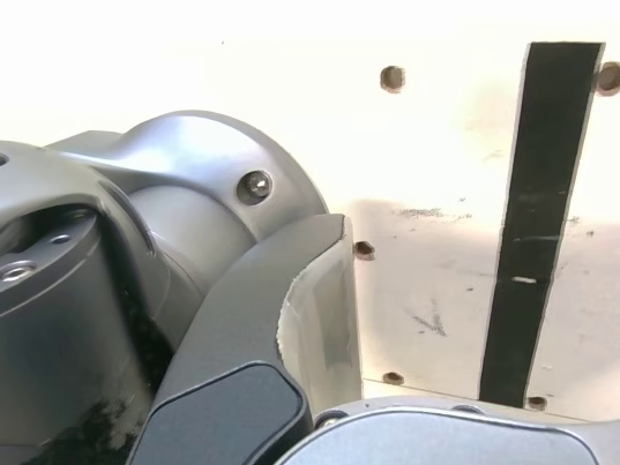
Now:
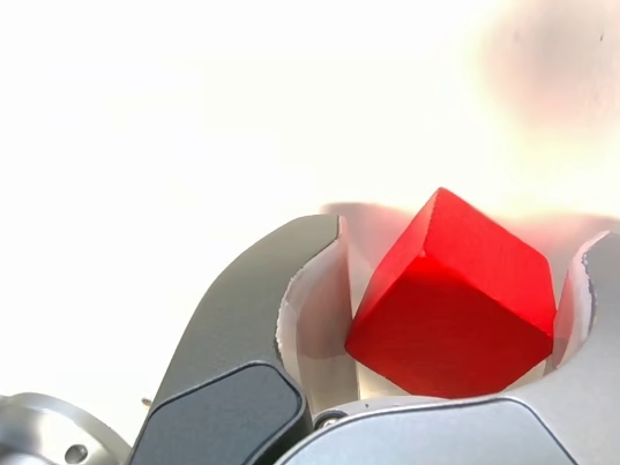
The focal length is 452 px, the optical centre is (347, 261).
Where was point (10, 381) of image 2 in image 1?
[139, 87]
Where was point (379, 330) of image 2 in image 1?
moved
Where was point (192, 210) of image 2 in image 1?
out of view
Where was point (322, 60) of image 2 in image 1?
out of view
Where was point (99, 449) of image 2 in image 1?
[283, 180]
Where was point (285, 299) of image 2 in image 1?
moved
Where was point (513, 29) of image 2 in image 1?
out of view
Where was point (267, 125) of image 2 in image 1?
out of view
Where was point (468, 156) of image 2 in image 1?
out of view
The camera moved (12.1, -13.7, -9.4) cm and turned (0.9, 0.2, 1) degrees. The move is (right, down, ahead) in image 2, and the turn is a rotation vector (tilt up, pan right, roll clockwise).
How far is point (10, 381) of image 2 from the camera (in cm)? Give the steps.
In image 1: (139, 87)
Lens distortion: small
Without the rotation = (139, 87) rotated by (-0.9, -0.2, -1) degrees = (135, 98)
Parallax in y = 98 − 381 = -283 px
Pixels from centre = 98 − 261 = -163 px
Depth = (focal length × move down − pixels from centre × move ahead) ÷ parallax = (452 × (-13.7) − (-163) × (-9.4)) ÷ (-283) = (-6192.4 − 1532.2) ÷ (-283) = -7724.6 ÷ (-283) = 27.3 cm
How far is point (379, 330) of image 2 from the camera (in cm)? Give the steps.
In image 1: it moved, so can't triangulate
Estimated depth ≈ 11.6 cm
